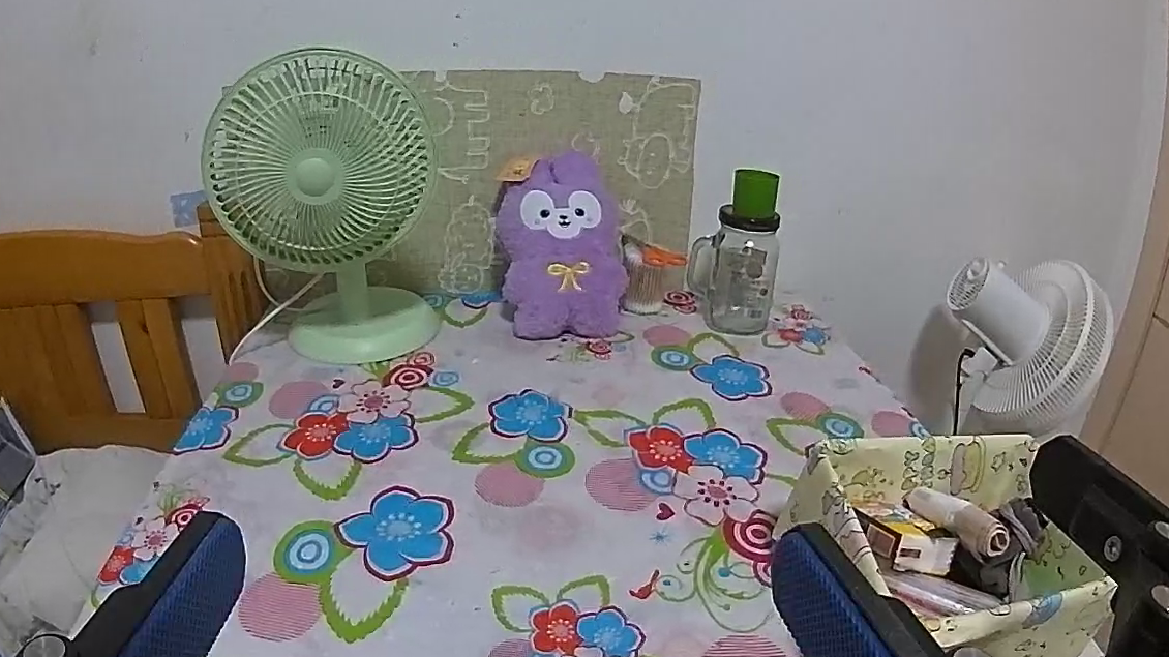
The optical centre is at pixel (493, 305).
Tell me the x, y and z of the purple plush toy as seen from the camera, in cm, with x right, y down, z forward.
(6.4, -8.4, 68.4)
Compute the position of the green lid relative to the camera in cm. Axis convention: x right, y down, z forward.
(27.7, -15.7, 64.9)
Give the green desk fan's coordinates in the camera frame, in cm, with axes x right, y down, z forward.
(-15.9, -12.5, 53.3)
